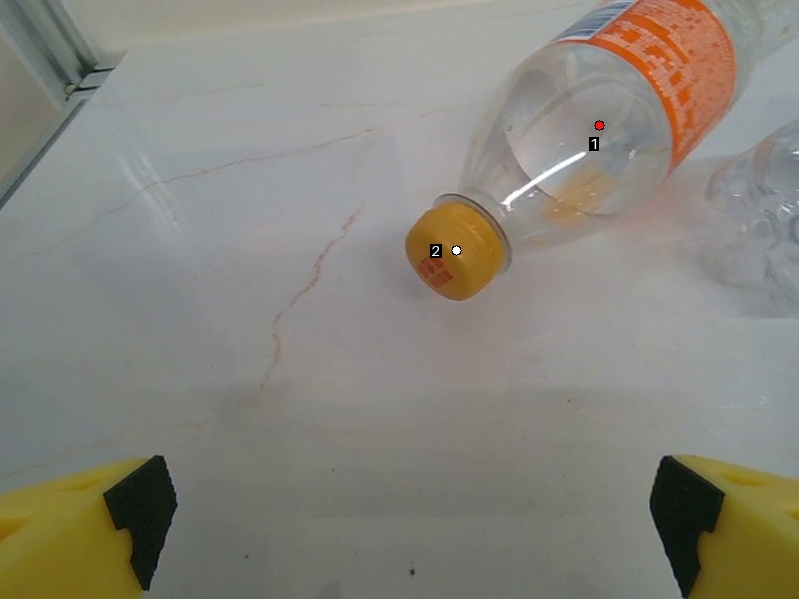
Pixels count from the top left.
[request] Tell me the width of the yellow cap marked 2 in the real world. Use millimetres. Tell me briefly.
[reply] About 29 millimeters across.
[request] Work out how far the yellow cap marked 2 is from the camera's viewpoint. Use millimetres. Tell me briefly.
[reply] I'd estimate 147 millimeters.
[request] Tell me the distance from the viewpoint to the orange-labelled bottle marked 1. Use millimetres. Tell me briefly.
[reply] 160 millimeters or so.
